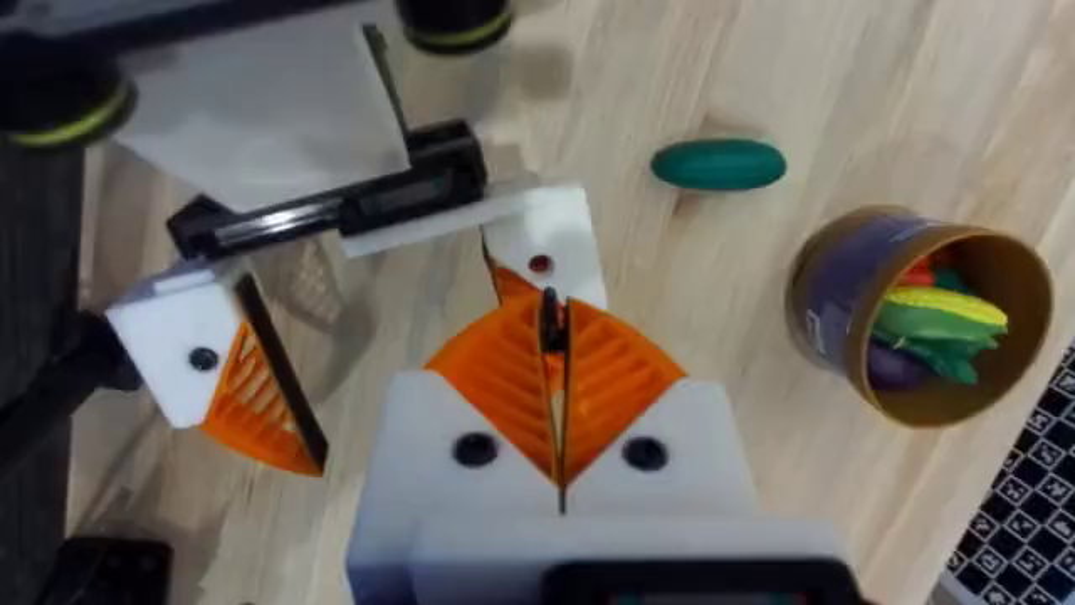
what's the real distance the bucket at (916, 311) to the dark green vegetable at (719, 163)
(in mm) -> 155 mm
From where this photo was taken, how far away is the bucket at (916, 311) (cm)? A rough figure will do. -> 39 cm
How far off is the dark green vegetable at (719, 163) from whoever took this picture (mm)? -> 398 mm
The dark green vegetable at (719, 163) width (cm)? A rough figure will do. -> 3 cm
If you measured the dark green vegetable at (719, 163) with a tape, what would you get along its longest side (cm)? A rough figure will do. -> 9 cm
